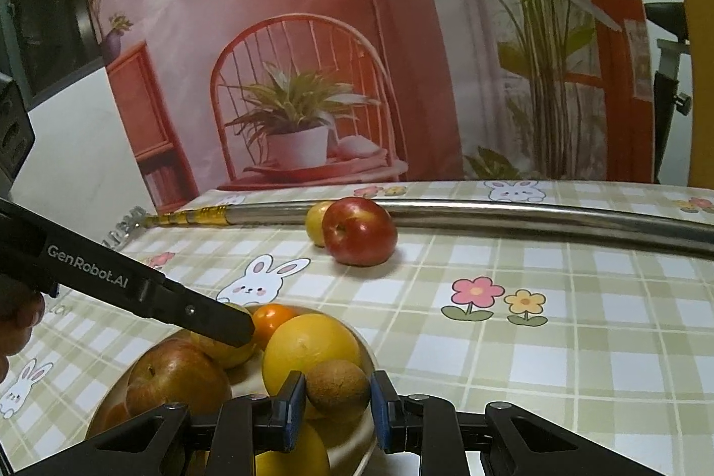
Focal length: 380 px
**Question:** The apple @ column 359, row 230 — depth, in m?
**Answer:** 0.327 m

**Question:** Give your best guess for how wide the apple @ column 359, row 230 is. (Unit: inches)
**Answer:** 2.7 in

